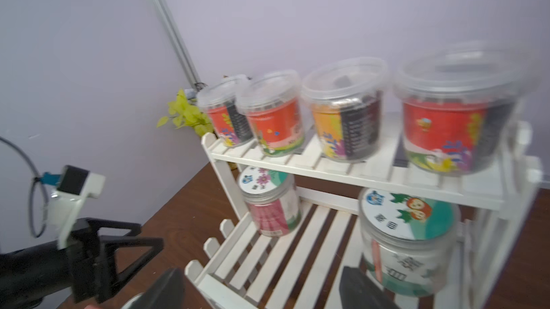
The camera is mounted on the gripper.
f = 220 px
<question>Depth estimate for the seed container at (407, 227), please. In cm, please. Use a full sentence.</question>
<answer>The camera sees the seed container at a depth of 20.8 cm.</answer>
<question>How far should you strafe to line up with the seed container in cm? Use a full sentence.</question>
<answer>To line the gripper up with the seed container, it needs to move 13.6 cm right.</answer>
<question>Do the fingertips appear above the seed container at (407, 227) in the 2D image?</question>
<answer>No.</answer>
